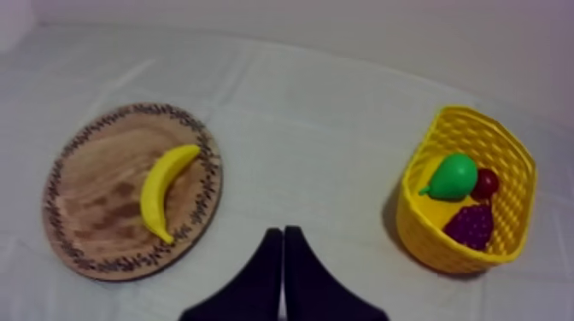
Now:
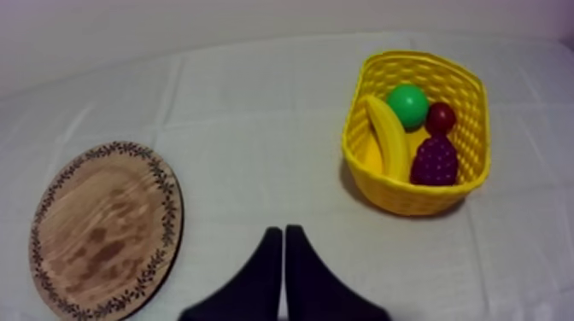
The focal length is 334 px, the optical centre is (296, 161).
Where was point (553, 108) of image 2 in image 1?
out of view
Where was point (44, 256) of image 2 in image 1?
[61, 192]
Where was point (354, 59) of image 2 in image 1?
[422, 103]
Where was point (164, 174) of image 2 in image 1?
[210, 153]
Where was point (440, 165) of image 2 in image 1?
[472, 231]
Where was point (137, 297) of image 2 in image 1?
[148, 264]
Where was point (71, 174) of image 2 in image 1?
[113, 121]
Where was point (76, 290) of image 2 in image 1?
[85, 237]
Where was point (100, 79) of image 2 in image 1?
[169, 38]
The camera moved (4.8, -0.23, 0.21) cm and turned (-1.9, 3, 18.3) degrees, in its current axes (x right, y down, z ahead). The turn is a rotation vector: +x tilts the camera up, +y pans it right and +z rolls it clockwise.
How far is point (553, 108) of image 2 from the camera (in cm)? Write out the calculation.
Match in image 1: out of view, so can't triangulate
Depth by eye ≈ 49.7 cm
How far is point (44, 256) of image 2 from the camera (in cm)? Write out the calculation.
Match in image 1: (61, 192)
Lens distortion: too large to triangulate
Depth by eye ≈ 41.1 cm
